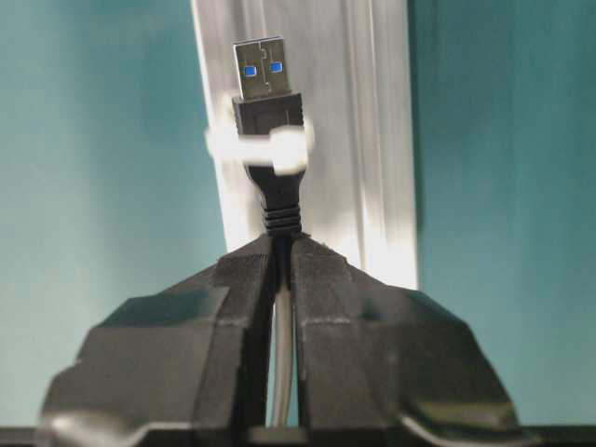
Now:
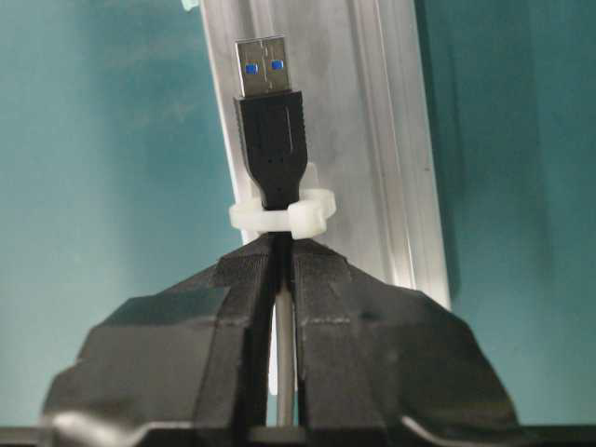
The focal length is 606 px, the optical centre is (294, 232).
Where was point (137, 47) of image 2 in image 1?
out of view
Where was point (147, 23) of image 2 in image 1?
out of view
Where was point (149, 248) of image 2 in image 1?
[111, 174]
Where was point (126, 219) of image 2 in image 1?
[87, 143]
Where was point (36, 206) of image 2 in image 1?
out of view
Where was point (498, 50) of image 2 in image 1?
out of view
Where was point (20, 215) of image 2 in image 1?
out of view
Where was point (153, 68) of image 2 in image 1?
out of view
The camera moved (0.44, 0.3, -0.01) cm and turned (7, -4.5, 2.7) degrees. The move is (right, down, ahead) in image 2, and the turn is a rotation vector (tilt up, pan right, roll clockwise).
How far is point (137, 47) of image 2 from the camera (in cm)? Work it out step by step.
Same point in image 1: out of view, so can't triangulate
Estimated depth ≈ 19.5 cm
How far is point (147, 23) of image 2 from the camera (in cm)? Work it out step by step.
Same point in image 1: out of view, so can't triangulate
Estimated depth ≈ 19.4 cm
